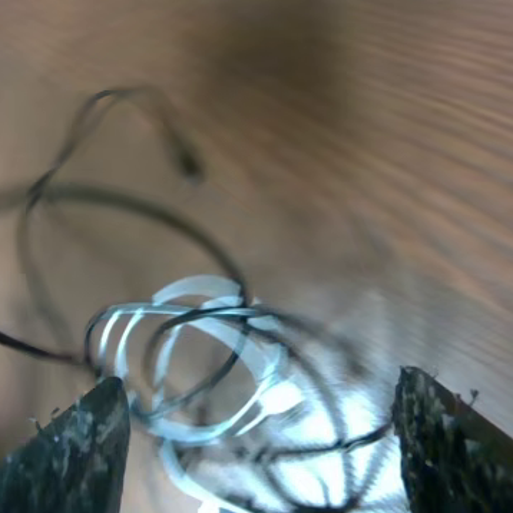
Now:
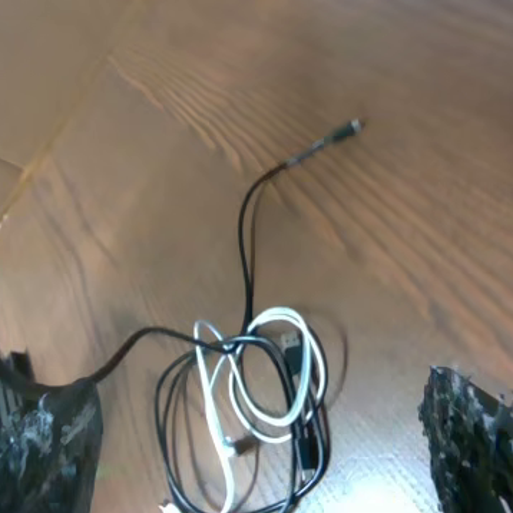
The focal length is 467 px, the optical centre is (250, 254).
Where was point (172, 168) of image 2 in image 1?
[34, 124]
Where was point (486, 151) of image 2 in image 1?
[373, 34]
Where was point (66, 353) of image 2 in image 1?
out of view
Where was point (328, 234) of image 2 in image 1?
[224, 162]
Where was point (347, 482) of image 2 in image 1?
[297, 418]
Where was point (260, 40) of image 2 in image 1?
out of view
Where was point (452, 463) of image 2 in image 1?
on the gripper
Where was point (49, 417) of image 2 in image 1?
on the gripper
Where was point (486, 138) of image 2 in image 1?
[370, 19]
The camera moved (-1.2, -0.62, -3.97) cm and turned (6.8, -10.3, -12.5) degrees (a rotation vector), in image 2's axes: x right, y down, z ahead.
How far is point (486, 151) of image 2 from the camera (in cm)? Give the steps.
Match in image 1: (373, 34)
Lens distortion: small
Corrected for the turn = (373, 34) rotated by (-6.8, 10.3, 12.5) degrees = (501, 126)
Disparity in y = 126 - 151 = -25 px
Pixels from centre = 126 - 254 = -128 px
Depth = (focal length · move down - pixels from centre · move ahead) / disparity = (467 · (-0.62) - (-128) · (-3.97)) / (-25) = (-289.54 - 508.16) / (-25) = -797.7 / (-25) = 31.9 cm
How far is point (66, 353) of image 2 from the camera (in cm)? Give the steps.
Match in image 1: out of view, so can't triangulate
Depth by eye ≈ 58.1 cm
